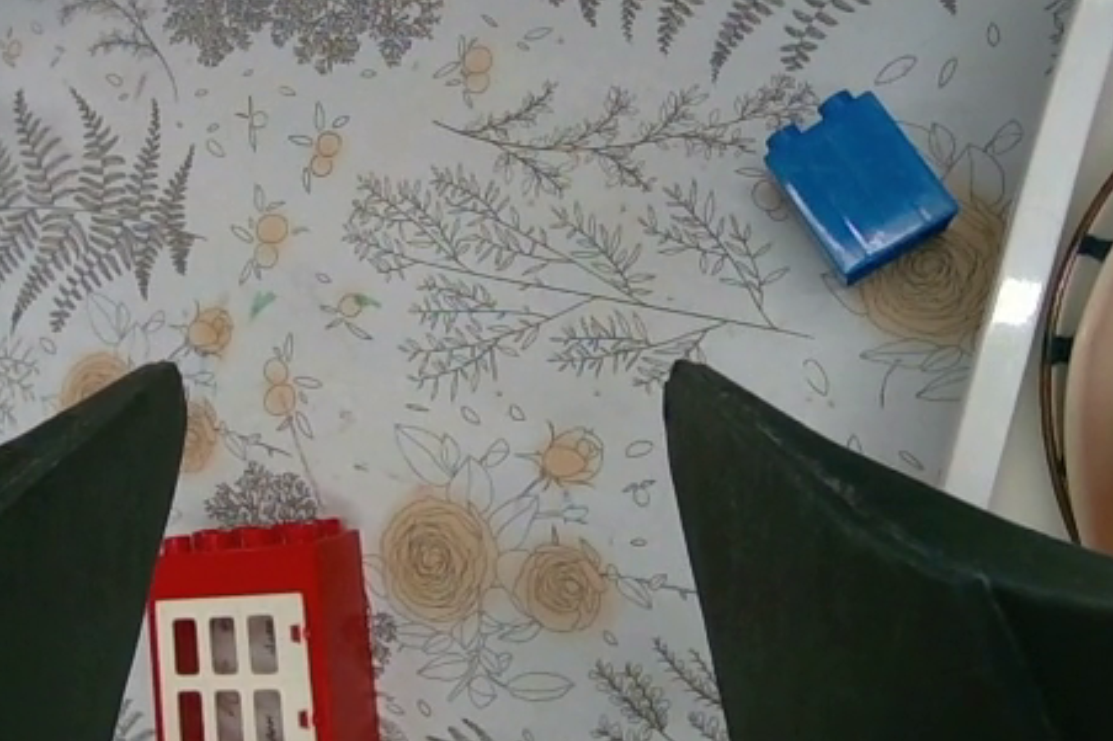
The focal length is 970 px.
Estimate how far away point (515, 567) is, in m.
0.300
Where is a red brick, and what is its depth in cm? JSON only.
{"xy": [262, 697], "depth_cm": 29.1}
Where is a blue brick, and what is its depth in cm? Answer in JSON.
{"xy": [860, 180], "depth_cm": 24.5}
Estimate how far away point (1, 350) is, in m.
0.392
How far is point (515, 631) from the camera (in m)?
0.297
